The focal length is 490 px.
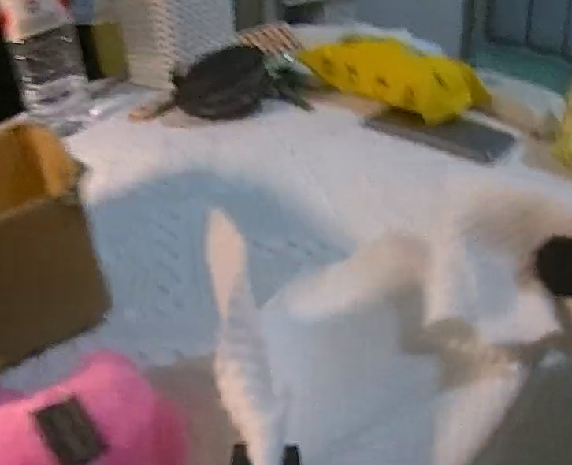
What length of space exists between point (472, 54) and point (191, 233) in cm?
200.2

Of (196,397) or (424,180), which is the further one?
(424,180)

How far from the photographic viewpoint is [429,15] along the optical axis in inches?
75.09

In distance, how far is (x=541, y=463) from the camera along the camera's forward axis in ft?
0.448

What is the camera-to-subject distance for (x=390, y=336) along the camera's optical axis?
178 millimetres

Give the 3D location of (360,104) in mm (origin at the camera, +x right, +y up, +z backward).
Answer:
(64, 113, -409)

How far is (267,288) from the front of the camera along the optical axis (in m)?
0.217

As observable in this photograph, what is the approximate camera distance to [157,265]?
235 millimetres

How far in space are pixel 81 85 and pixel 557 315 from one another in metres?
0.422

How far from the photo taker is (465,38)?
6.252 ft

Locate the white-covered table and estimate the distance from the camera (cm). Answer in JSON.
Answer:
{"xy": [187, 187], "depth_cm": 30.1}

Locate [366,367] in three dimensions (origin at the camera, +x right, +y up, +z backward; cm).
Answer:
(3.0, -4.8, -17.0)

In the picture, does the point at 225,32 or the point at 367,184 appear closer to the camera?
the point at 367,184

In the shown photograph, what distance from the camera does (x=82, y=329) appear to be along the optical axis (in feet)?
0.643

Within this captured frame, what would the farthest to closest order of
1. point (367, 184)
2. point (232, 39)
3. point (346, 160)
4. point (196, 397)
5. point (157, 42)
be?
point (232, 39), point (157, 42), point (346, 160), point (367, 184), point (196, 397)

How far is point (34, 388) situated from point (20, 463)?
0.224 feet

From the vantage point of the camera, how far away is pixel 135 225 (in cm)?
26.7

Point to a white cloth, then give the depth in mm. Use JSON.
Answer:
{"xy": [344, 336], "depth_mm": 179}

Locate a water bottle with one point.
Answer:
(33, 13)

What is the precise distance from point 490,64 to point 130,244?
6.012ft
